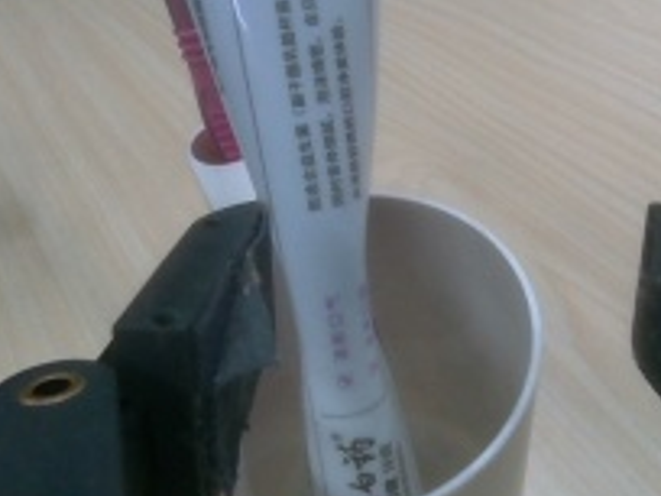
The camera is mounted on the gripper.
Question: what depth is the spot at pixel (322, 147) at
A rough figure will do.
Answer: Approx. 12 centimeters

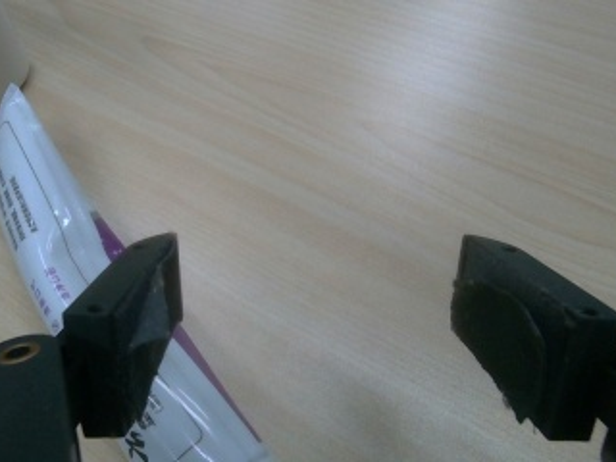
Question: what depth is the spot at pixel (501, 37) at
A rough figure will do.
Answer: Approx. 27 centimeters

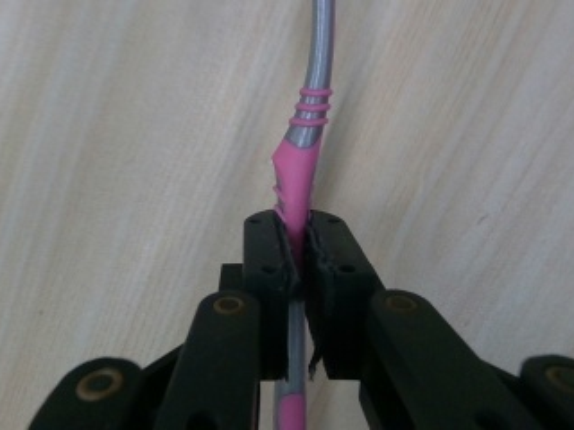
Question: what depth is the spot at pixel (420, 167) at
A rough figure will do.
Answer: Approx. 13 centimeters

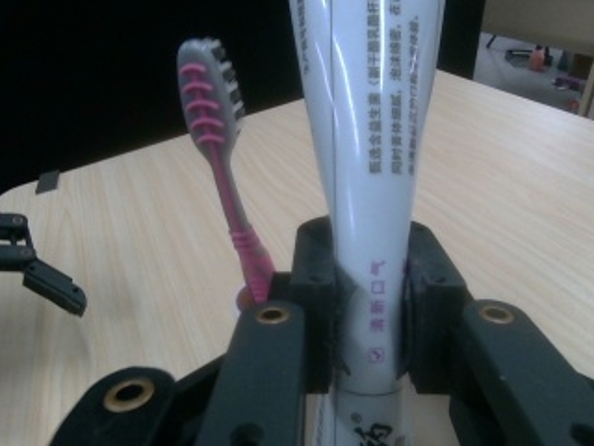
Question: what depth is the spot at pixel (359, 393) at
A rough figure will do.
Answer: Approx. 8 centimeters

